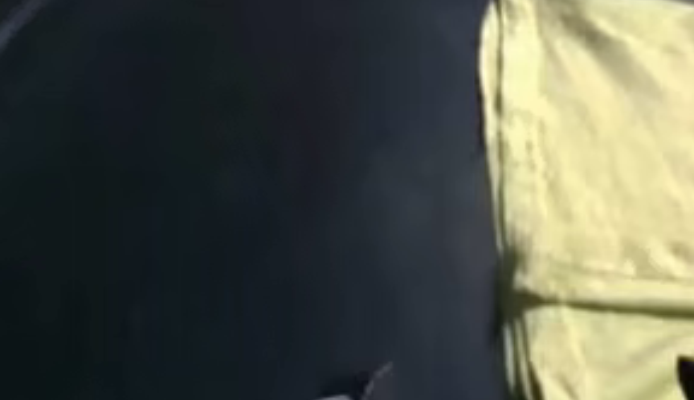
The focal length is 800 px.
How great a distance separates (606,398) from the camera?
0.261m

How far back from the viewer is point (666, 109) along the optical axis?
38.6 cm

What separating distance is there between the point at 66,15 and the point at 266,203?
0.732 feet

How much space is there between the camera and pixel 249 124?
16.09 inches

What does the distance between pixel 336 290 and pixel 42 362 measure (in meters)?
0.106

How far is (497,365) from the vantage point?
284 millimetres

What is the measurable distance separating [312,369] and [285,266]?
55mm

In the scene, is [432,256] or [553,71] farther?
[553,71]

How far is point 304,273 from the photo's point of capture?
0.329 m

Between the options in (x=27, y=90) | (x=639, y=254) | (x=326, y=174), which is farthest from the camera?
(x=27, y=90)

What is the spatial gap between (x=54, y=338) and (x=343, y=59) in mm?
211

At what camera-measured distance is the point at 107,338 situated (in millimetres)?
315

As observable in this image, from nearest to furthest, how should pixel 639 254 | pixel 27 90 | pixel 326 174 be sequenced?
1. pixel 639 254
2. pixel 326 174
3. pixel 27 90

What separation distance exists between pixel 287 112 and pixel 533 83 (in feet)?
0.420

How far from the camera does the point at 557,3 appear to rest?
1.545ft

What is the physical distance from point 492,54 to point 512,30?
27 millimetres

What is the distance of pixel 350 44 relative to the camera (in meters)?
0.459

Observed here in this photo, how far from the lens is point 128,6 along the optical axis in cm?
51.1

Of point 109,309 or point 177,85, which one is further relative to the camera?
point 177,85

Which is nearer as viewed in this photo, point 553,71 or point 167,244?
point 167,244

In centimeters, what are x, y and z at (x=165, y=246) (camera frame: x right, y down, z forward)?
(-7.3, 1.9, 34.9)

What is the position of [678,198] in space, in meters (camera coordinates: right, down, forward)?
(0.148, 0.000, 0.337)

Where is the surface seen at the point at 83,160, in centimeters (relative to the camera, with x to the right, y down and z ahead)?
(-11.9, -1.9, 40.0)
